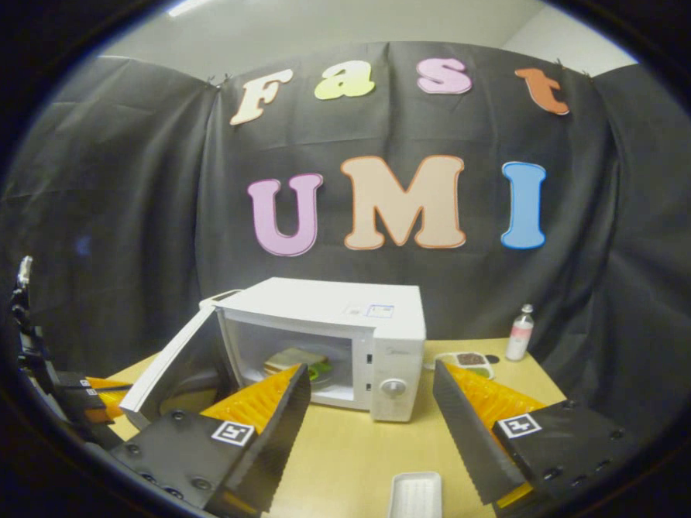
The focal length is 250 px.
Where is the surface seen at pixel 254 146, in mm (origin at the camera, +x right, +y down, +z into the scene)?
(-350, -476, 797)

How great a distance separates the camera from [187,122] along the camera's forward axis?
78.8 centimetres

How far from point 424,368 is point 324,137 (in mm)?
859

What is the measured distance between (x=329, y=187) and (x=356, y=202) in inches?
4.14

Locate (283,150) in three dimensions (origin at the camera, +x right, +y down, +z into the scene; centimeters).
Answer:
(-22.5, -42.9, 77.2)

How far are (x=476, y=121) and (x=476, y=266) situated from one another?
0.530m

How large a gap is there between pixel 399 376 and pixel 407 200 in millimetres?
541

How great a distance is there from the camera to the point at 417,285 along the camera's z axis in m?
0.723

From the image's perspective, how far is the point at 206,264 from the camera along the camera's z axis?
2.857 ft

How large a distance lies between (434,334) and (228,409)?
760 mm

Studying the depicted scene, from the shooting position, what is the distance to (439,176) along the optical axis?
0.651 m

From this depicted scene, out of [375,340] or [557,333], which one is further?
[557,333]

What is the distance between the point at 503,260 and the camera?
2.101ft

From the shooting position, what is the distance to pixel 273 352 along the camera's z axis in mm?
580

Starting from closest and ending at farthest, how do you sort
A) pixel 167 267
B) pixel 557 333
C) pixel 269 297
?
pixel 269 297, pixel 557 333, pixel 167 267

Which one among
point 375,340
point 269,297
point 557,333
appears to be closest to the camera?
point 375,340

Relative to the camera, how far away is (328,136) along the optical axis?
72.9 centimetres

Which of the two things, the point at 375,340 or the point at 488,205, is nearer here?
the point at 375,340

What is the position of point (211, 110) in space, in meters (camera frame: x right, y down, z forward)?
(-0.665, -0.807, 0.846)

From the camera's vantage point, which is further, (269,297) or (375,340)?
(269,297)

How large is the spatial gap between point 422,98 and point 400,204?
43.4 cm

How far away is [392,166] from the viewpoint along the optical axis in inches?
26.98

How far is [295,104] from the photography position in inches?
29.27
